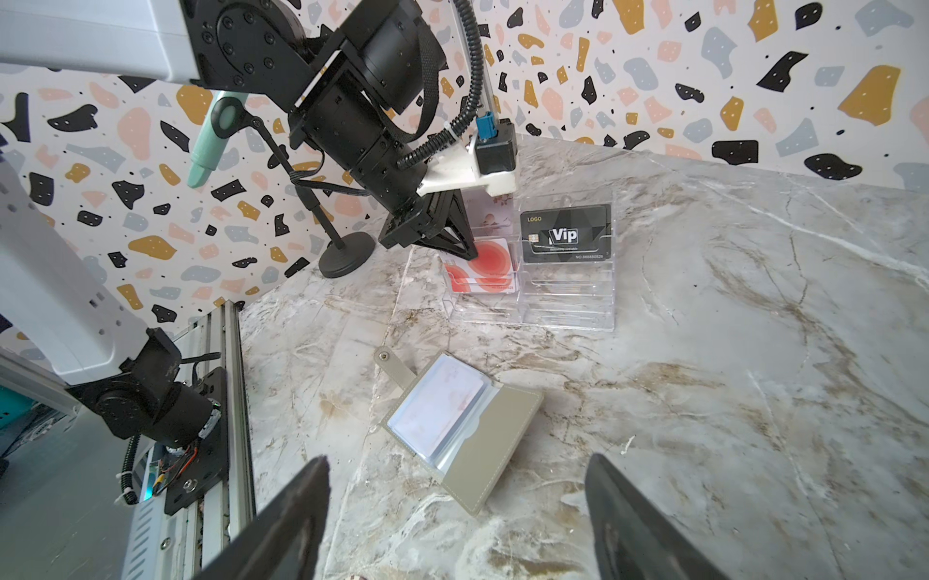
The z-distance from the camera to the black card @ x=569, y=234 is 0.319 m.
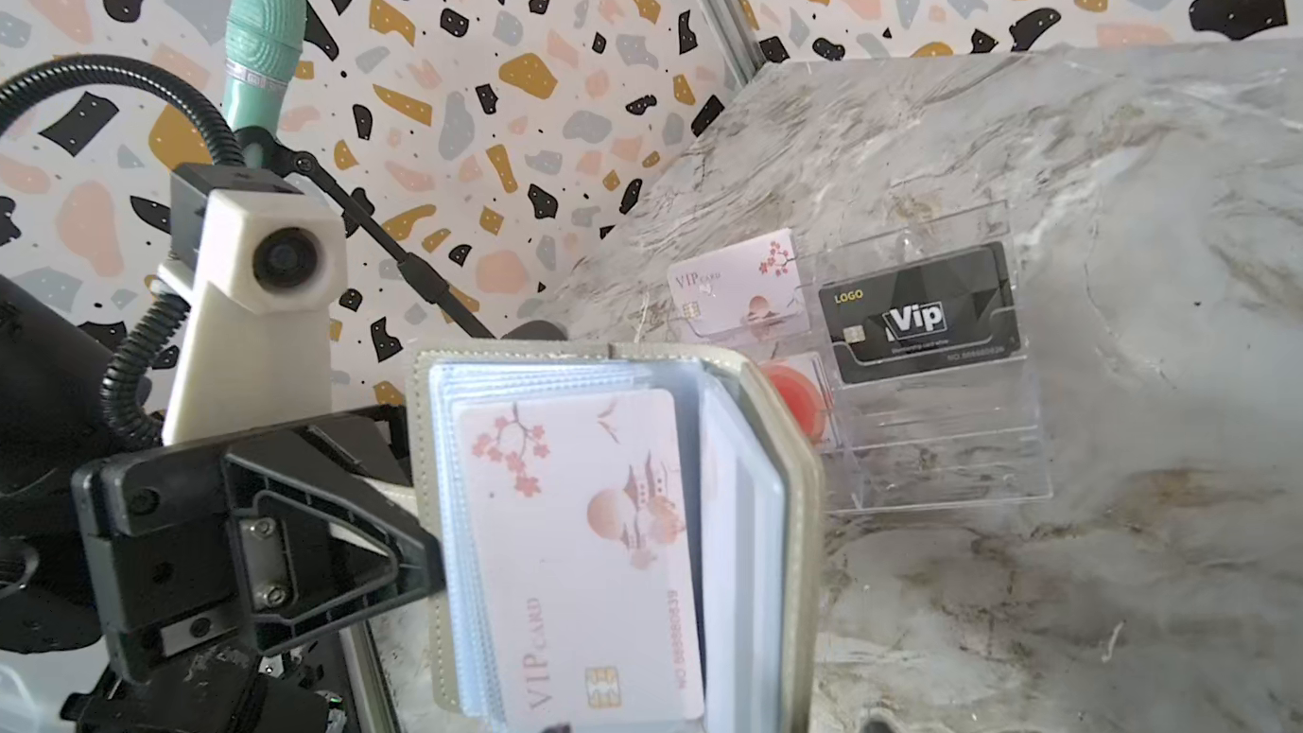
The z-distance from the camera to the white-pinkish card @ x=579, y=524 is 0.163 m.
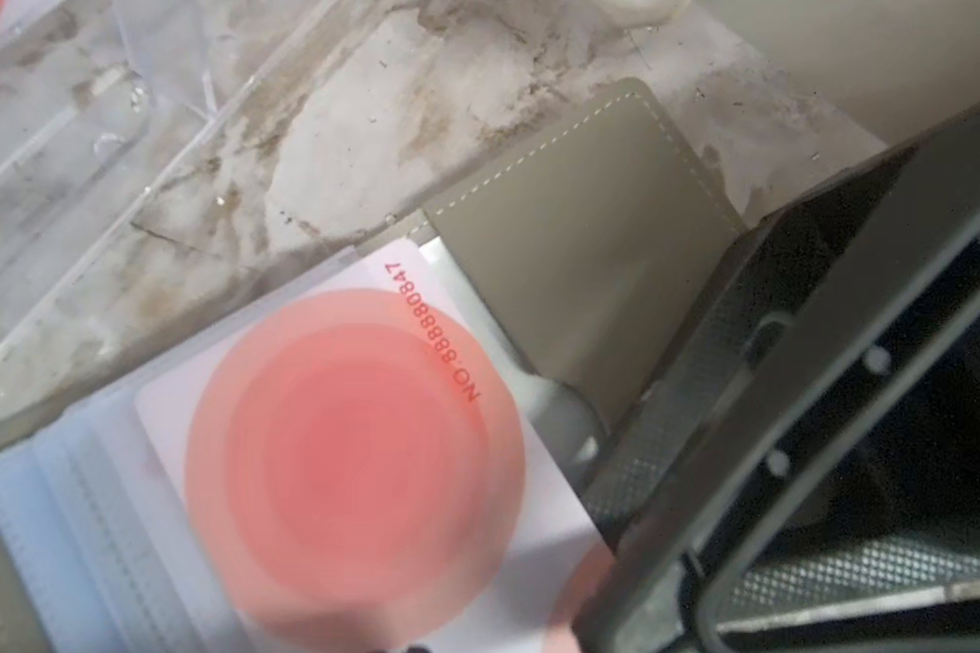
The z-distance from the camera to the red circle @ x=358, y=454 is 0.107 m.
